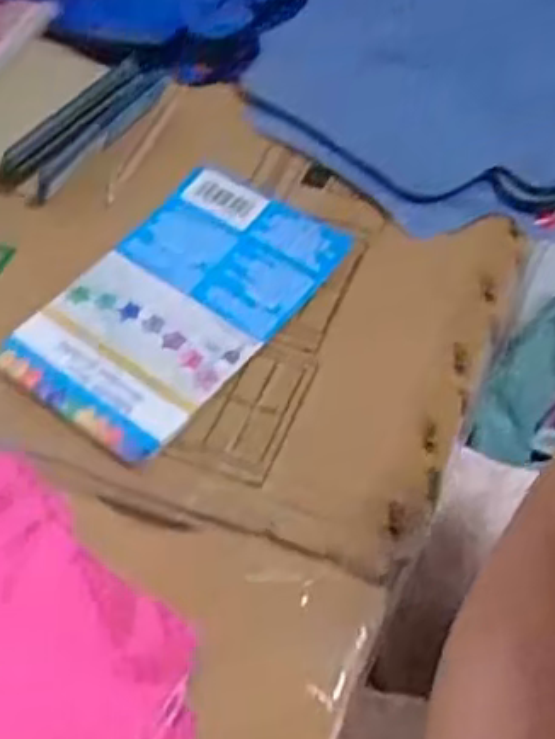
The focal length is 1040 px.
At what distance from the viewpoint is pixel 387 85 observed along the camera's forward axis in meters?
0.746

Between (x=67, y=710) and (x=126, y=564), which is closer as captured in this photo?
(x=67, y=710)

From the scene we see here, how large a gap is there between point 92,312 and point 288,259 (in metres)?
0.118

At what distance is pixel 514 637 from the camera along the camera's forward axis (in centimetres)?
44.9

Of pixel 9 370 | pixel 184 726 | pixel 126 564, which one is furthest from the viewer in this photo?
pixel 9 370

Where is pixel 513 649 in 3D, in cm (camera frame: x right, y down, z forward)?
(10.2, 12.1, 44.9)

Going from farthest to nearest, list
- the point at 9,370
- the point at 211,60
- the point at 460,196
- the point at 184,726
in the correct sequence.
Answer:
the point at 211,60 → the point at 460,196 → the point at 9,370 → the point at 184,726

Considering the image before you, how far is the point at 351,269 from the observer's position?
0.608 meters

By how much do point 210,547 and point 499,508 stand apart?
8.64 inches

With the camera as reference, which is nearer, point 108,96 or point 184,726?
point 184,726

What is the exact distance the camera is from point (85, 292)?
0.604m

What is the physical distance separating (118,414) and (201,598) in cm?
11.5

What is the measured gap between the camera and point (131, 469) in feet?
1.723

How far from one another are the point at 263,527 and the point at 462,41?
42.6cm

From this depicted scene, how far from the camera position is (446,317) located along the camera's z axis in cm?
59.4

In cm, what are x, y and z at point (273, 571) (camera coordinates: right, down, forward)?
(-0.2, 9.6, 49.3)

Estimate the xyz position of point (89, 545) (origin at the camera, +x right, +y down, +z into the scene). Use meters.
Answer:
(-0.090, 0.084, 0.492)

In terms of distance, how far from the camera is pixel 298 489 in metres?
0.524

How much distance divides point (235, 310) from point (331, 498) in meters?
0.127

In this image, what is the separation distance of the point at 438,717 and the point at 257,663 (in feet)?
0.271

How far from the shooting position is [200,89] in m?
0.718

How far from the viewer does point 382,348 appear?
583 millimetres

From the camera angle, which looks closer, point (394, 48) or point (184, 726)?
point (184, 726)
